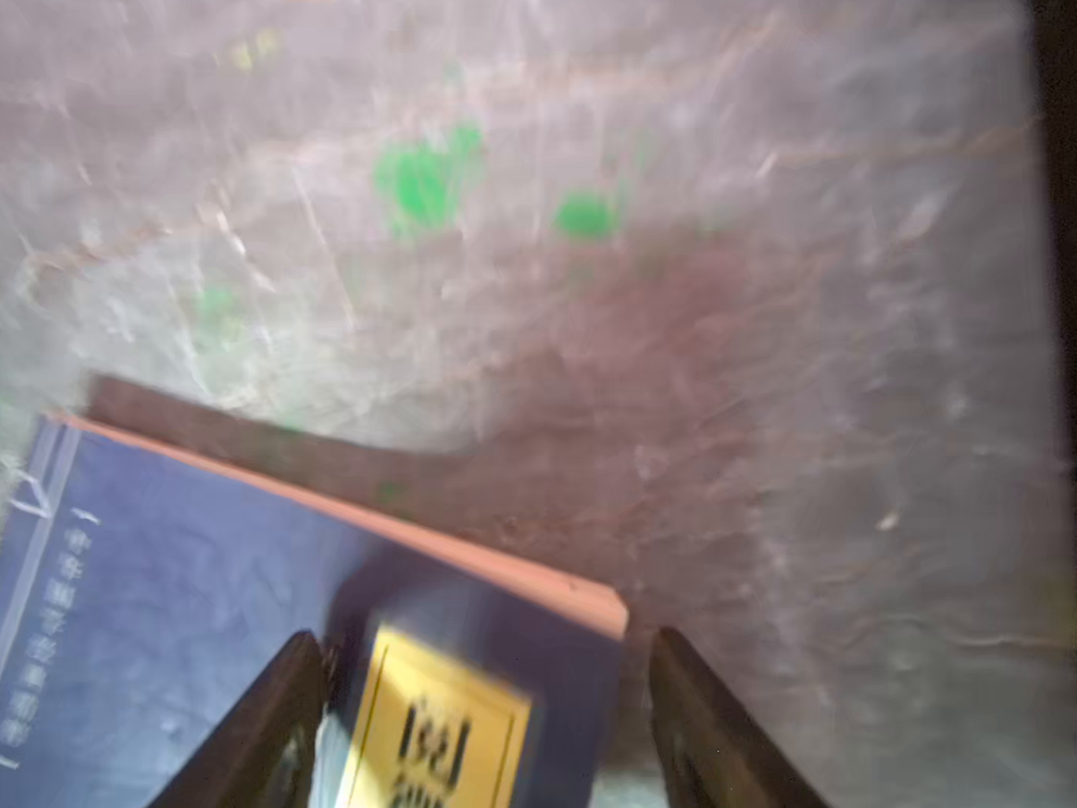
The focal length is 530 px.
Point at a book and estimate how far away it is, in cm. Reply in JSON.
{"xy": [165, 562], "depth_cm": 11.1}
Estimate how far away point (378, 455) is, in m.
0.119
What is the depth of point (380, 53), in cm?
13.3
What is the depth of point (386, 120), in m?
0.130
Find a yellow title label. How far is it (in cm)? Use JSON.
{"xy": [438, 739], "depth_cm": 8.5}
